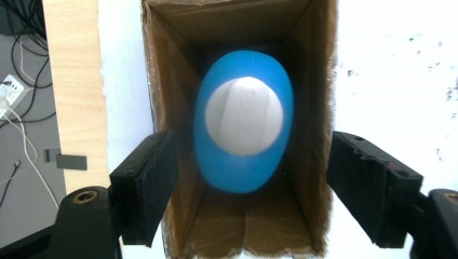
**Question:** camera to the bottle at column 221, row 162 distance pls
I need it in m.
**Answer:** Roughly 0.126 m.

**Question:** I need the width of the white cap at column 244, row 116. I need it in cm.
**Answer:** Roughly 3.2 cm.

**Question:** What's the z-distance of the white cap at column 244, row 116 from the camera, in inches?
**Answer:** Roughly 3.6 in.

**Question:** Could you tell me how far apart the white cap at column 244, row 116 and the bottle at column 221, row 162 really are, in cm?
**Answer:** Roughly 4.2 cm.

